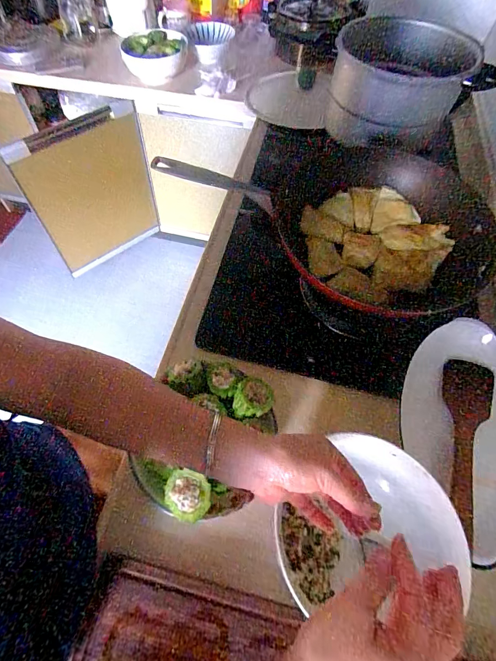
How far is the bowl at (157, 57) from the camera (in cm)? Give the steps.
Edge pixels: (119, 50), (187, 50)
True span ≈ 20.2 cm
Span in the image = 187 - 119 = 68 px
Focal length ≈ 360 px
Depth = focal length × true span / span in the image = 360 × 20.2 / 68 = 106.9 cm
